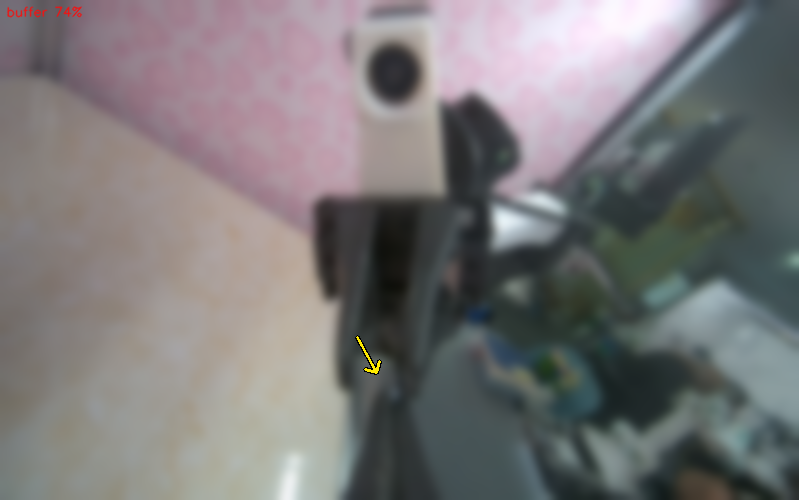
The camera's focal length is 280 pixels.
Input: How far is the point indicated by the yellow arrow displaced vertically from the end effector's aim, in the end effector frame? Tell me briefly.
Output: Nudge it 1.4 centimeters up.
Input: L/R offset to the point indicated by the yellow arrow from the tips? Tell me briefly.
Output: It comes to 0.4 centimeters to the left.
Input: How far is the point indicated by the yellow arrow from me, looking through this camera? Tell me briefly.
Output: The point indicated by the yellow arrow sits about 9.0 centimeters away.
